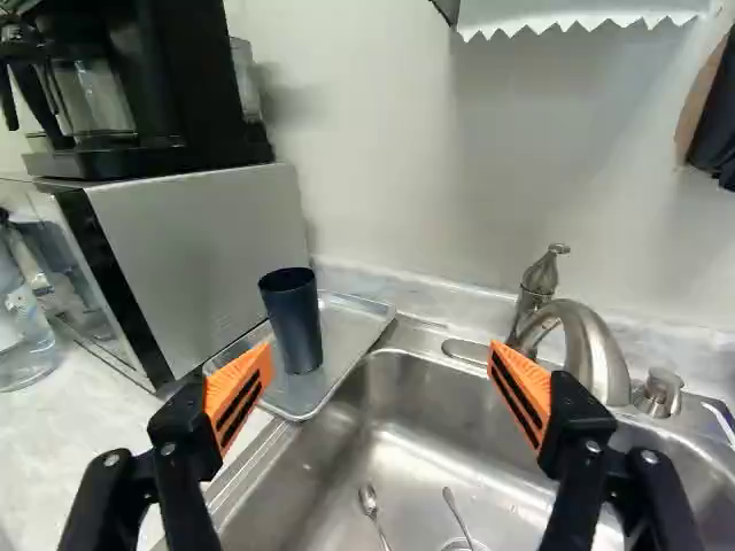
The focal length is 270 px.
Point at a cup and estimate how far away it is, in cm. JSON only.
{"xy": [294, 321], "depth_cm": 41.7}
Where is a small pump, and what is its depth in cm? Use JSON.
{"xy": [662, 394], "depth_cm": 37.8}
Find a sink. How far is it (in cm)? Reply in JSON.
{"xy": [396, 431], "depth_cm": 56.4}
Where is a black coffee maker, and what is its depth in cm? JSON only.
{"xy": [142, 86], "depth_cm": 36.1}
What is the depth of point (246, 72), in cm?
47.2
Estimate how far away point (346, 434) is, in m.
0.493
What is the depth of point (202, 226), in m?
0.412
